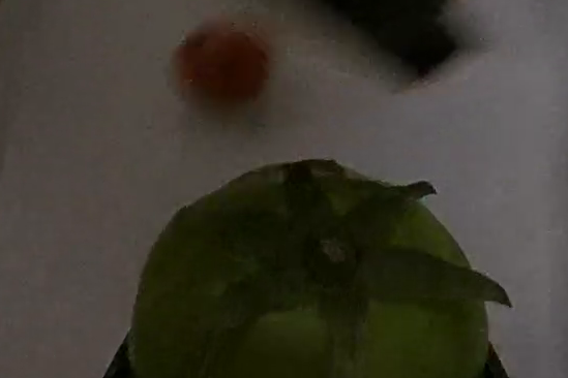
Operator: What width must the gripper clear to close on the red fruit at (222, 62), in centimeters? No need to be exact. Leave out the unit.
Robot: 4
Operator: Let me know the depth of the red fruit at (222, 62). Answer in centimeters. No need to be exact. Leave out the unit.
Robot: 25
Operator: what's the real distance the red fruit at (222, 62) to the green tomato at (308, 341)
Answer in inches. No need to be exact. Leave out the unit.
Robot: 7
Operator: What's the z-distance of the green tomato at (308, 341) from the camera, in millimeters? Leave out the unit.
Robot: 81
